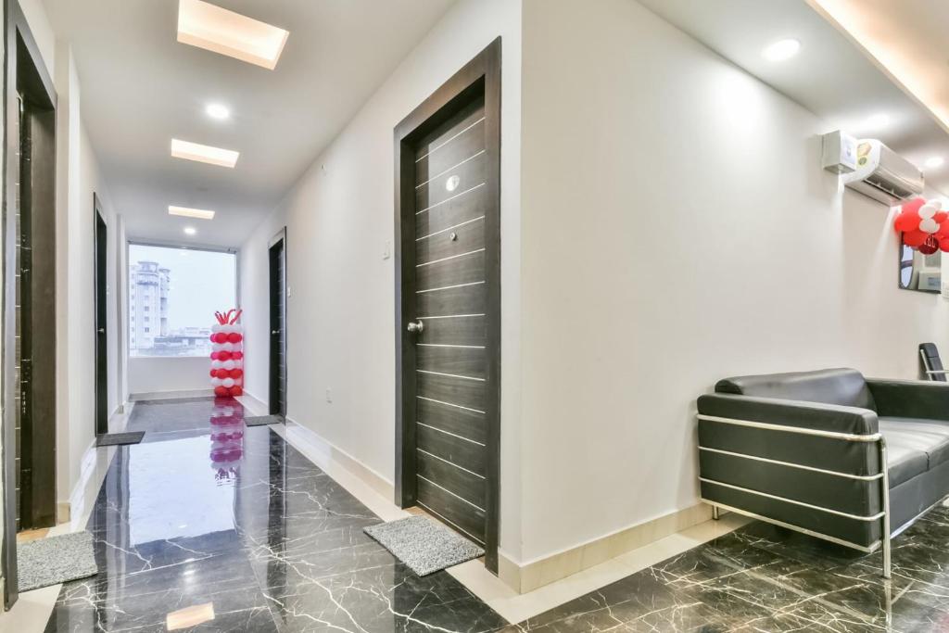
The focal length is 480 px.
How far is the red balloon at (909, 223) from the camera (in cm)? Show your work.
Edge pixels: (893, 221), (921, 221)
True span ≈ 23.9 cm
Span in the image = 921 - 893 = 28 px
Depth = focal length · true span / span in the image = 480 · 23.9 / 28 = 409.7 cm
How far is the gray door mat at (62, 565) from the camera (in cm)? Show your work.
Edge pixels: (17, 567), (94, 552)
True span ≈ 35.4 cm
Span in the image = √((94 - 17)² + (567 - 552)²) = 78 px
Depth = focal length · true span / span in the image = 480 · 35.4 / 78 = 217.8 cm
